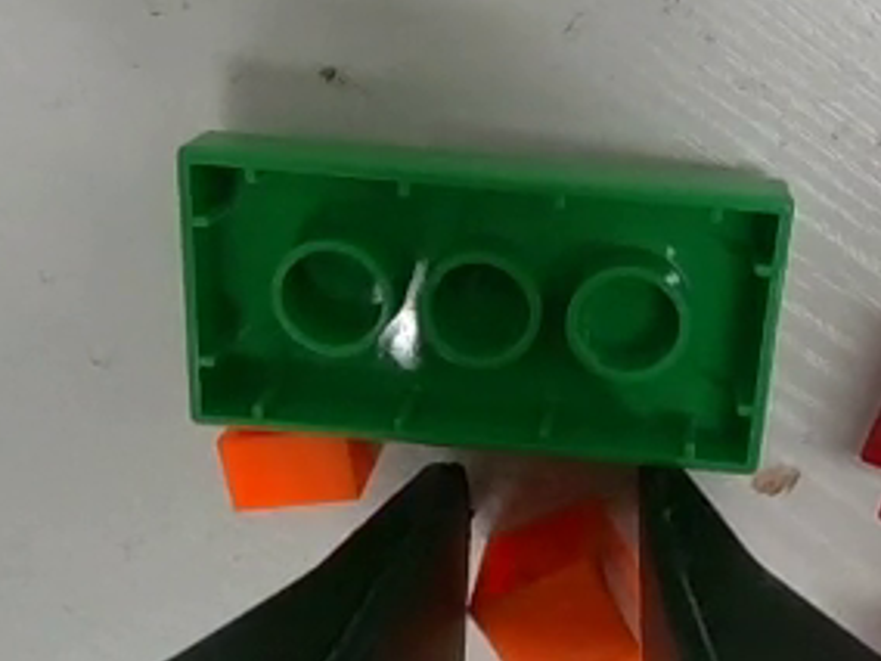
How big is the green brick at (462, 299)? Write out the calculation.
Physical size ≈ 6.3 cm
Endpoints: (187, 277), (774, 324)
Apparent size = √((774 − 187)² + (324 − 277)²) = 589 px
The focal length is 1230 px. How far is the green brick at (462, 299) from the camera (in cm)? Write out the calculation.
Depth = focal length × physical size / apparent size = 1230 × 6.3 / 589 = 13.2 cm
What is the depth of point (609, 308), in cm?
13.4
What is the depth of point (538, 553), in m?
0.15
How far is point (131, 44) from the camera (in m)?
0.14
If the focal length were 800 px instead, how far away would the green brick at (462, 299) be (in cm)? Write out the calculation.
Depth = focal length × physical size / apparent size = 800 × 6.3 / 589 = 8.6 cm
